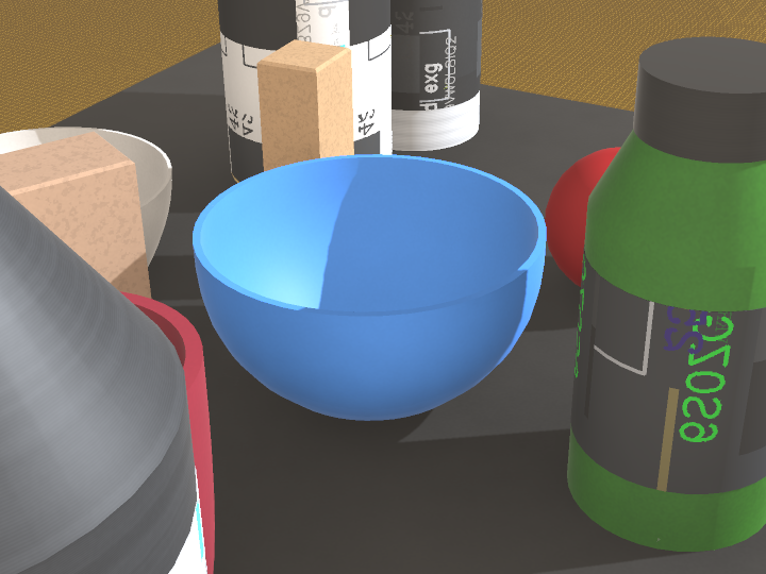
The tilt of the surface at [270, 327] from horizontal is 87°.
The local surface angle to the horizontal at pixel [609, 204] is 64°.
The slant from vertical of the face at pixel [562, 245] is 2°.
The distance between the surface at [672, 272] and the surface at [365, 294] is 5 inches.
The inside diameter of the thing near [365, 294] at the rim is 3 inches.
